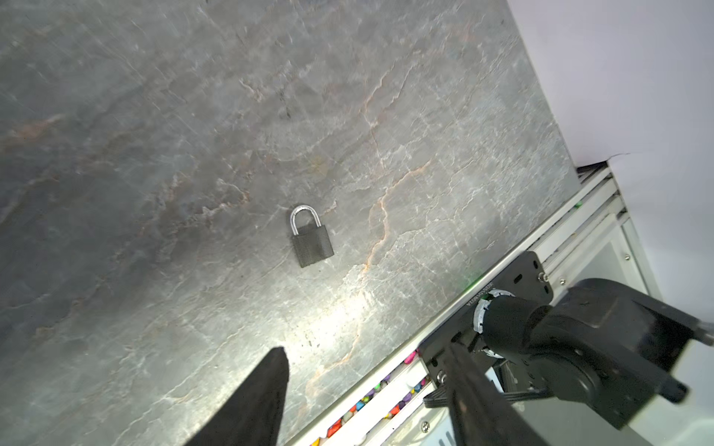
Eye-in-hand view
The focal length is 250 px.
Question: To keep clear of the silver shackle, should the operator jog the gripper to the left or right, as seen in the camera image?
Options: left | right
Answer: right

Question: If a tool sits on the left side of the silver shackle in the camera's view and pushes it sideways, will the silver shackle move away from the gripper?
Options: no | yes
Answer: no

